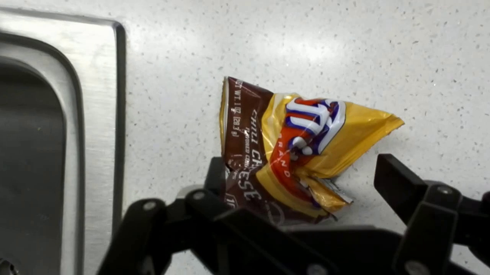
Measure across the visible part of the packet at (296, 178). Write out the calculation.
Actual size ~ 8.5 cm
Edge pixels: (287, 224), (314, 99)
Size in the image = sqrt((314 - 287)**2 + (224 - 99)**2) = 128 px
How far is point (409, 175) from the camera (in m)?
0.129
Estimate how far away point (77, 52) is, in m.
0.219
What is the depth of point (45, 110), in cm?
34.3
